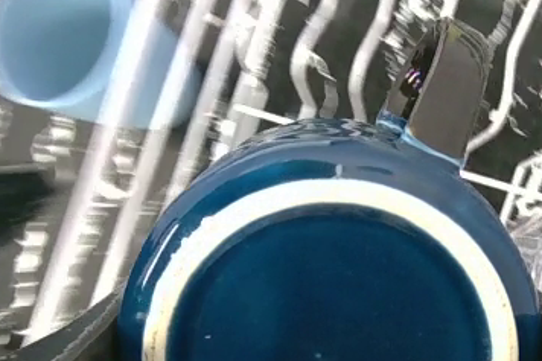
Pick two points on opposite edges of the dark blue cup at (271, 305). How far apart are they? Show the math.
True size ≈ 7.5 cm
Opposite edges: (121, 336), (518, 257)
Apparent size = √((518 − 121)² + (336 − 257)²) = 405 px
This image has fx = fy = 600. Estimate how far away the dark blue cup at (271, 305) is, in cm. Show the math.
Distance = focal length × true size ÷ apparent size = 600 × 7.5 ÷ 405 = 11.1 cm
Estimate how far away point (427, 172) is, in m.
0.11
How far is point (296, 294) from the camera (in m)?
0.11
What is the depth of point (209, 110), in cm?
38.3
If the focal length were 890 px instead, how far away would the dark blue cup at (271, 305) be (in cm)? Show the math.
Distance = focal length × true size ÷ apparent size = 890 × 7.5 ÷ 405 = 16.5 cm
